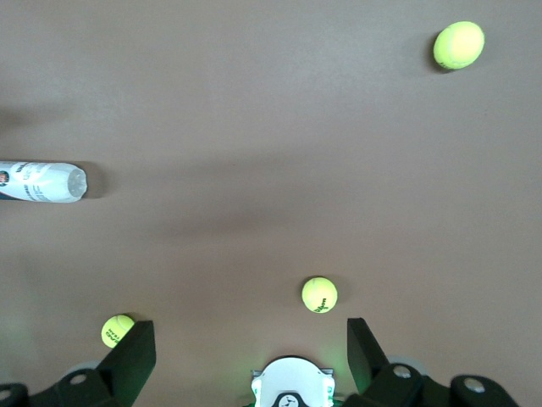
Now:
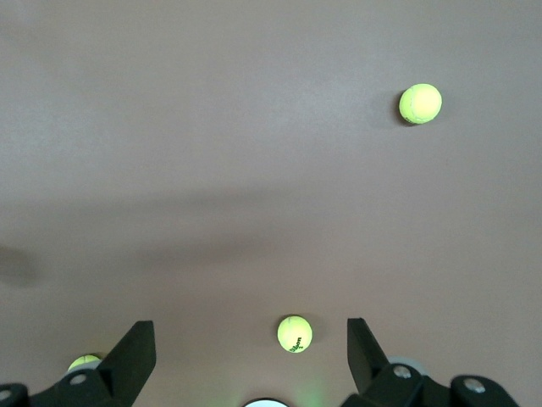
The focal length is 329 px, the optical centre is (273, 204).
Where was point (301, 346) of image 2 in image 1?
[326, 306]
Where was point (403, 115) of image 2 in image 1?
[438, 60]
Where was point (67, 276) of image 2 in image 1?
[94, 241]
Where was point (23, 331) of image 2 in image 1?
[59, 293]
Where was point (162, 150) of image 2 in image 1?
[178, 110]
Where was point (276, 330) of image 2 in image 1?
[300, 291]
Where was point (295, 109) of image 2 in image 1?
[318, 59]
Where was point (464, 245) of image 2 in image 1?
[501, 203]
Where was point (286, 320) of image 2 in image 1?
[311, 281]
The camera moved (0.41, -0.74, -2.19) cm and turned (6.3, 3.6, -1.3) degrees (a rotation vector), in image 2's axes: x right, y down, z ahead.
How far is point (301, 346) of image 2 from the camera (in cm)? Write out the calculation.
In image 1: (326, 306)
Lens distortion: small
Corrected for the turn = (326, 306) rotated by (-6.3, -3.6, 1.3) degrees = (304, 347)
Shift in x = 304 − 301 = 3 px, too small to triangulate
Estimated depth ≈ 62.9 cm
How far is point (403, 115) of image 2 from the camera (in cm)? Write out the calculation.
In image 1: (438, 60)
Lens distortion: small
Corrected for the turn = (438, 60) rotated by (-6.3, -3.6, 1.3) degrees = (410, 108)
Shift in x = 410 − 403 = 7 px, too small to triangulate
Estimated depth ≈ 57.1 cm
